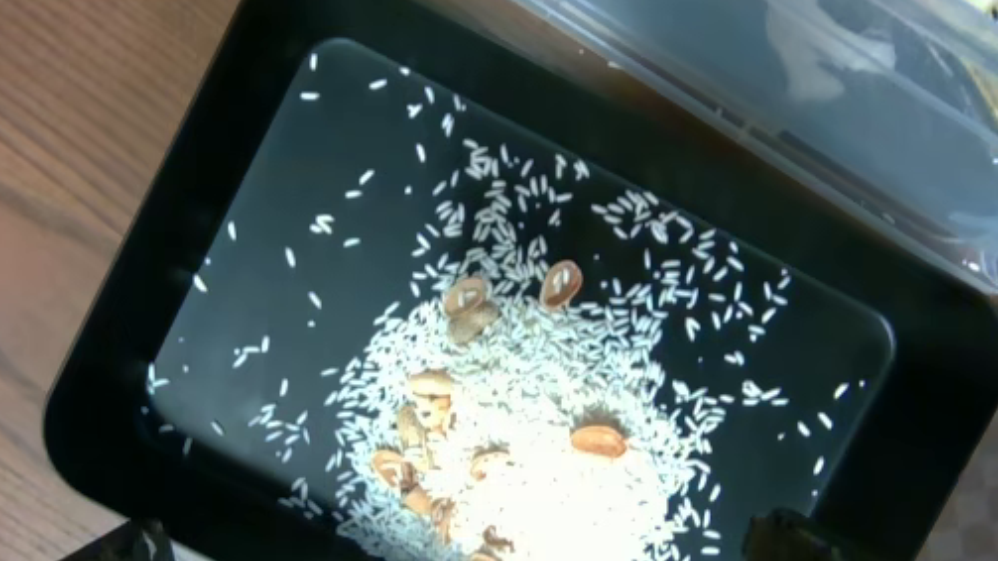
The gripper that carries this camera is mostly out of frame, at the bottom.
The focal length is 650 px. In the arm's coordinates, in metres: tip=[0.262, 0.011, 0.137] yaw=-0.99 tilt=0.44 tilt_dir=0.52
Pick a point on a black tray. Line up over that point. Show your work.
Black tray: at (933, 391)
Going straight down, the gripper lands at: (439, 404)
Gap right in the picture ≈ 0.172 m
Gap up in the picture ≈ 0.008 m
Picture right, in the arm's axes = (cos(yaw), sin(yaw)) = (cos(-0.99), sin(-0.99)) = (0.549, -0.836)
Picture up, in the arm's axes = (-sin(yaw), cos(yaw)) = (0.836, 0.549)
Move = gap right × picture right + gap up × picture up = 0.172 × (0.549, -0.836) + 0.008 × (0.836, 0.549) = (0.101, -0.139) m
Target = tip + move = (0.262, 0.011) + (0.101, -0.139) = (0.363, -0.128) m
Length of the move = √(0.101² + (-0.139)²) = 0.172 m
Lined up before moving (within 0.02 m)? 0.172 ≥ 0.02, so no
